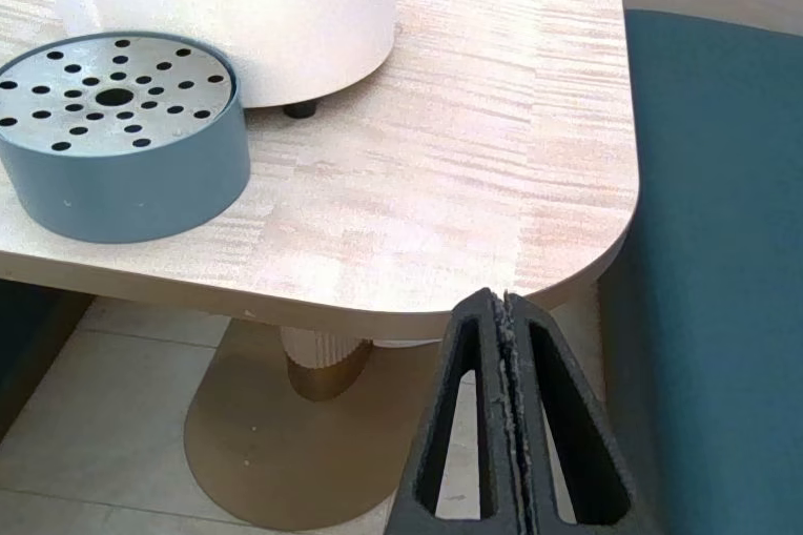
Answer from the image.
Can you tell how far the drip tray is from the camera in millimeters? Estimated at 306 millimetres.
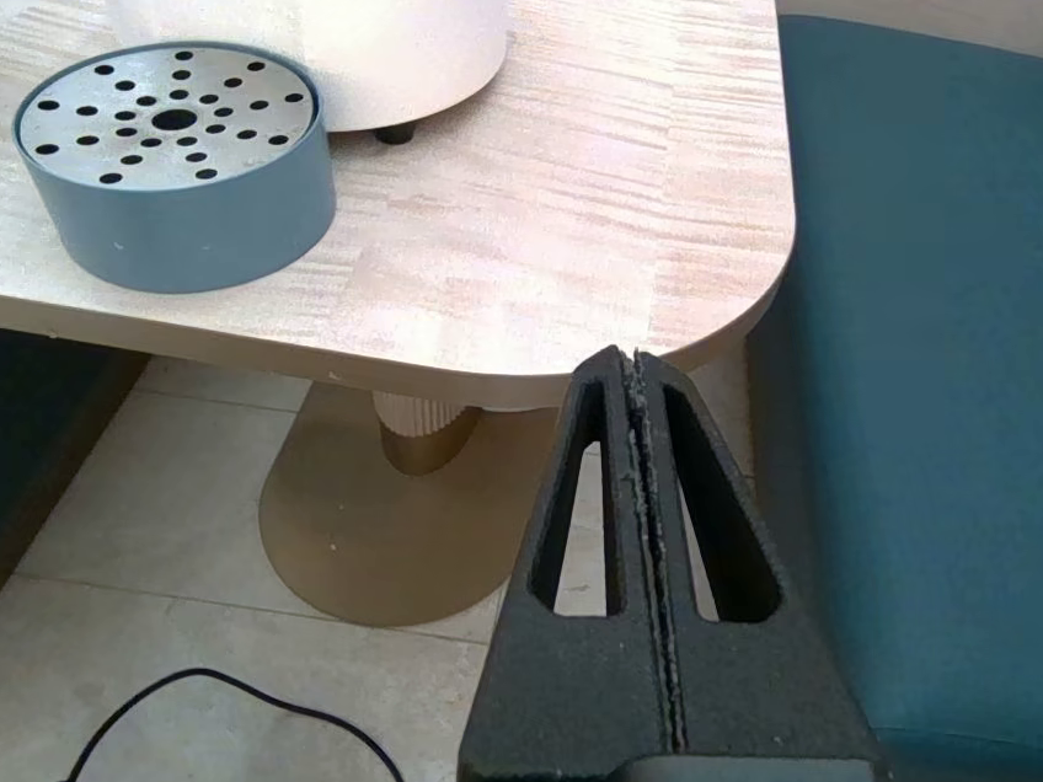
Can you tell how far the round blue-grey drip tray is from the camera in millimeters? Estimated at 304 millimetres.
